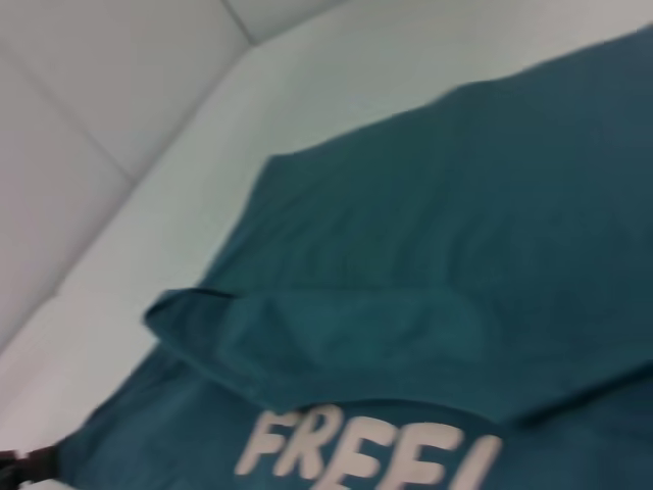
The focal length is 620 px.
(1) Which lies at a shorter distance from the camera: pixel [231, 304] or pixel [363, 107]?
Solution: That's pixel [231, 304].
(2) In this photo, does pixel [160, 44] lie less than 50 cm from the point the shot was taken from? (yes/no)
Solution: no
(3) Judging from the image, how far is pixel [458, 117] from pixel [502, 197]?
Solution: Around 13.6 cm, point to point.
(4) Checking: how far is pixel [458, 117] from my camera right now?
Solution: 54.2 cm or so.
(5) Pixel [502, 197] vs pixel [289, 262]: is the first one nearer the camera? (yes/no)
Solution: yes
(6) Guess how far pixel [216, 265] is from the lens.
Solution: 61.6 cm.
